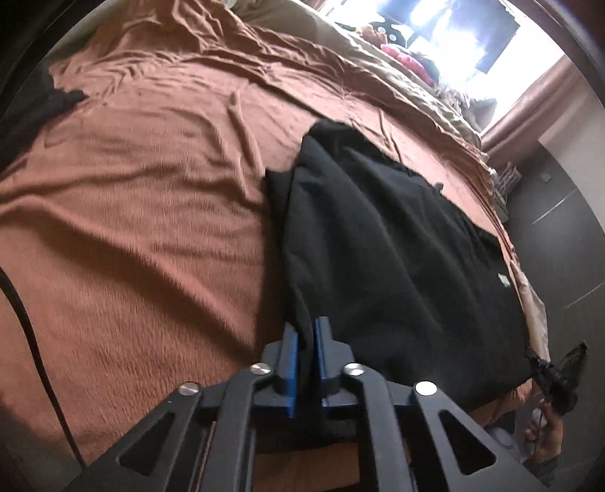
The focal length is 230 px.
[request] From where this photo was taken, how far away is the point at (200, 292), in cm?
[reply] About 12.5 centimetres
[request] I need the actual distance from the point at (479, 287) to the point at (364, 180), not the on-screen one. Answer in cm.
[reply] About 20.6 centimetres
[request] Report the depth value at the point at (479, 287). Answer in cm.
[reply] About 23.8 centimetres
[request] How far off is the point at (467, 150) from the point at (272, 266), in cm?
[reply] About 99.3 centimetres
